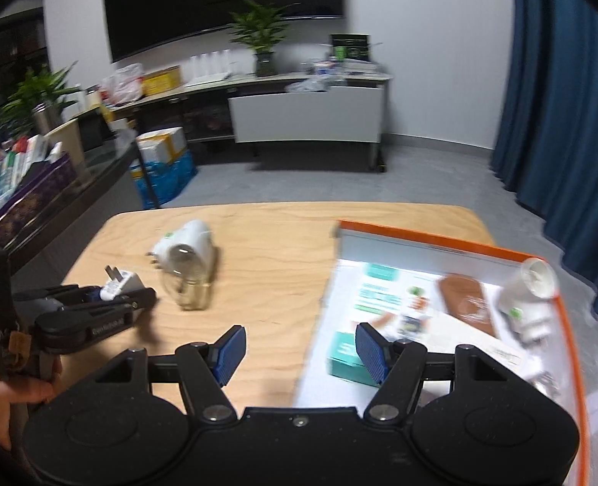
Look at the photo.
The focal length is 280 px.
Operator: Give the depth of pixel (151, 73) relative to the camera.
1: 61.7 cm
2: 121.2 cm
Robot: 2
Operator: Give the depth of pixel (372, 48) relative to the camera.
1: 117.2 cm
2: 78.9 cm
Robot: 1
Operator: Give the depth of pixel (202, 271) relative to the camera.
1: 26.1 cm
2: 40.1 cm
Robot: 1
